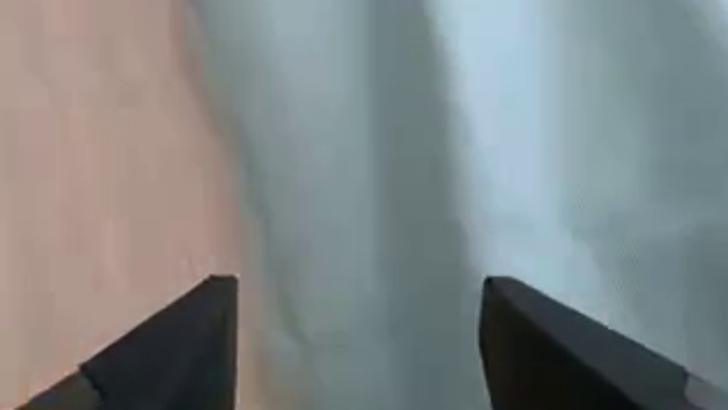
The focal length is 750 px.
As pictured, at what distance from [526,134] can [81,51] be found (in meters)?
0.125

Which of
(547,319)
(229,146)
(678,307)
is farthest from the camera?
(229,146)

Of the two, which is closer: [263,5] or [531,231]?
[531,231]

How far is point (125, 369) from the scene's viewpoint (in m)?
0.074

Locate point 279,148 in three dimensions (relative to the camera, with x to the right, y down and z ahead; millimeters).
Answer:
(-20, -13, 172)

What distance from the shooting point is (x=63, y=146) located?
0.626ft

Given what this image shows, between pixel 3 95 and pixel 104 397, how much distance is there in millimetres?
166

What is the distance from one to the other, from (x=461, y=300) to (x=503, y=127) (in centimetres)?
4.0

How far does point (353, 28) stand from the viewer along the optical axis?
0.605 ft

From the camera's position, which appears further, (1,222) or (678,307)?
(1,222)

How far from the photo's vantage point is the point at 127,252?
17.1 cm

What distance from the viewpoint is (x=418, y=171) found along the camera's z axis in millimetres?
161

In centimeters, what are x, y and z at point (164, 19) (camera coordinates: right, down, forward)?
(-5.5, -5.1, 20.2)

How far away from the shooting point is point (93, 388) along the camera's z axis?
69 mm

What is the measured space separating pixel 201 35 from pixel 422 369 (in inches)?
4.23

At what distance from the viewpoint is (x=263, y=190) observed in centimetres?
16.9

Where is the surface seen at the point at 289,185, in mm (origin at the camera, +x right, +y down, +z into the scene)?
(-17, -4, 167)

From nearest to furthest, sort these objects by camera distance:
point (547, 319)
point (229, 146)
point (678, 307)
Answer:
point (547, 319), point (678, 307), point (229, 146)

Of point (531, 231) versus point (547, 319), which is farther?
point (531, 231)

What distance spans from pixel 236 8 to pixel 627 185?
107 mm

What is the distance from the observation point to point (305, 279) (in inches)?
6.16

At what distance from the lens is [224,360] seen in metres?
0.091

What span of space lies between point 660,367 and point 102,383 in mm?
55
